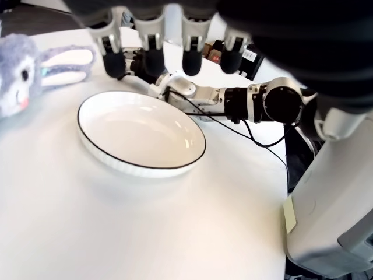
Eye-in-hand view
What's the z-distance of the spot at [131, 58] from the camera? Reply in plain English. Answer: The distance between the lens and the spot at [131, 58] is 47.1 cm.
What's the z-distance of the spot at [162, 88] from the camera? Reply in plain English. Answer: The distance between the lens and the spot at [162, 88] is 46.5 cm.
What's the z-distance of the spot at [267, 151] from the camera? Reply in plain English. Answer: The distance between the lens and the spot at [267, 151] is 52.1 cm.
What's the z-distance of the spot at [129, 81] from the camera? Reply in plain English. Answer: The distance between the lens and the spot at [129, 81] is 51.5 cm.
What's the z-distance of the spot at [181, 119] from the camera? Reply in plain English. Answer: The distance between the lens and the spot at [181, 119] is 41.8 cm.
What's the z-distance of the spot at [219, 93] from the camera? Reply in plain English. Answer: The distance between the lens and the spot at [219, 93] is 43.8 cm.
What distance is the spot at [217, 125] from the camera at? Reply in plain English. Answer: The z-distance from the camera to the spot at [217, 125] is 51.6 cm.
